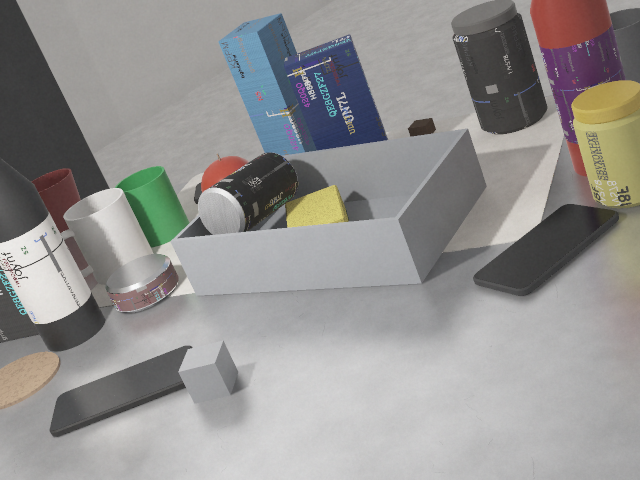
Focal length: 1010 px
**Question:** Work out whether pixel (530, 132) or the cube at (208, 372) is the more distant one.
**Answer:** Pixel (530, 132)

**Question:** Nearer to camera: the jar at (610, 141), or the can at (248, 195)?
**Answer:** The jar

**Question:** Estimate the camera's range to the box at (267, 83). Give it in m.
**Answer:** 1.31 metres

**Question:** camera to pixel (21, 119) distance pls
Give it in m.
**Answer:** 2.72 metres

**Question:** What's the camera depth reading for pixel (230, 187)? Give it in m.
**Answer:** 1.14 metres

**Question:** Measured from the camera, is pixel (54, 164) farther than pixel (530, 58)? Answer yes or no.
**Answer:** Yes

